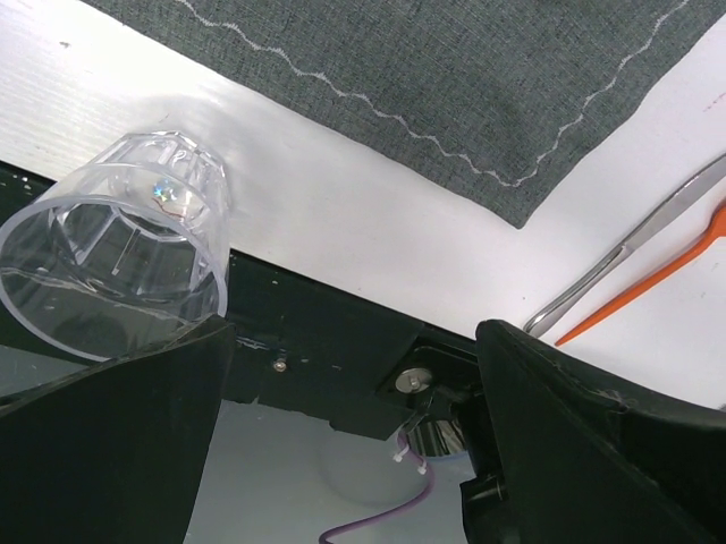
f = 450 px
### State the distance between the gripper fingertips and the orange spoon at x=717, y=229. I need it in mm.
approx. 287 millimetres

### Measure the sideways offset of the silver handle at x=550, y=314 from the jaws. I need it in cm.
14 centimetres to the right

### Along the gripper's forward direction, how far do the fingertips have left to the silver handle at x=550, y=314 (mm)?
approx. 107 millimetres

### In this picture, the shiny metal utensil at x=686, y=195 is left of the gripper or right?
right

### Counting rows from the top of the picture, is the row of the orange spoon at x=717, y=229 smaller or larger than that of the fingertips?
smaller

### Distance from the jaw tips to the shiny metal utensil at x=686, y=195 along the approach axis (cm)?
approx. 13 centimetres

